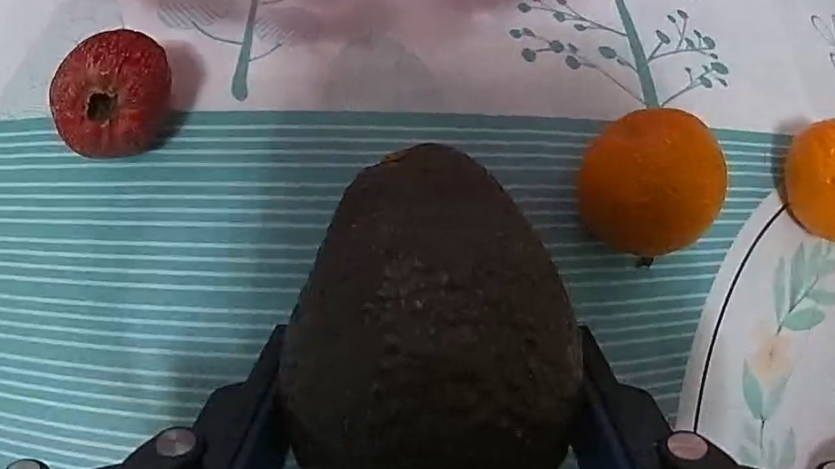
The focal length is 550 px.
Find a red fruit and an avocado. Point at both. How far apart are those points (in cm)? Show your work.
Red fruit: pixel (108, 94), depth ≈ 11.6 cm
Avocado: pixel (429, 362), depth ≈ 7.9 cm
Gap in the image plane ≈ 9.2 cm
Depth gap = 11.6 - 7.9 = 3.7 cm
Straight-line distance = √(gap in the image plane² + depth gap²) = √(9.2² + 3.7²) = 9.9 cm
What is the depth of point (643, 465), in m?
0.073
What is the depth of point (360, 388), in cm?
7.7
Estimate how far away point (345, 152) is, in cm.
14.6
